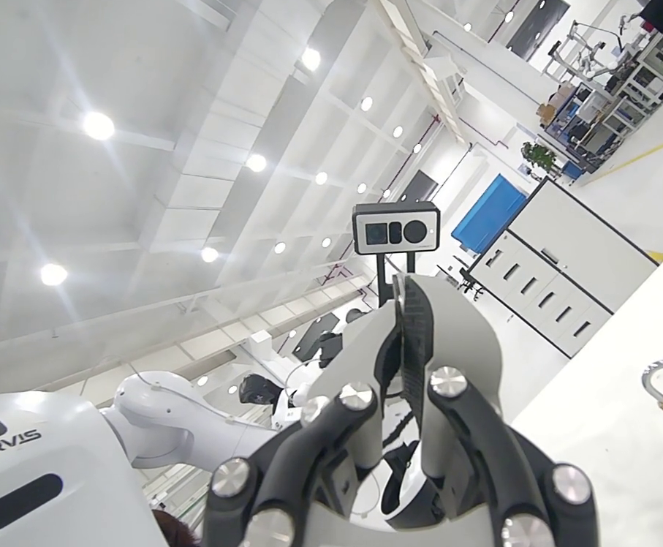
**Question:** depth from camera for point 529,229
**Answer:** 1.91 m

**Question:** Point 653,493 or point 381,150, farther from camera?
**Answer:** point 381,150

**Question:** How much farther from the camera is point 81,370 than point 34,92?
**Answer:** 1.52 m

**Question:** Tell me the distance from the viewpoint to point 403,93.
**Answer:** 5.53 m

**Question:** From the camera, how far is point 146,380?
**Answer:** 0.57 m

